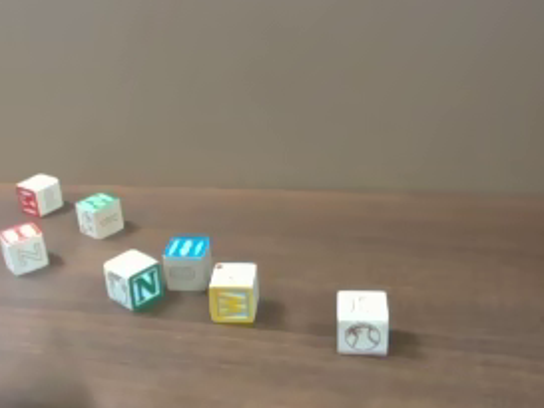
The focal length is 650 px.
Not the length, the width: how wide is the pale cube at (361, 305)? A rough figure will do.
3 cm
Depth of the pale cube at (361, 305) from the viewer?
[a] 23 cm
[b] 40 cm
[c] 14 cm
[b]
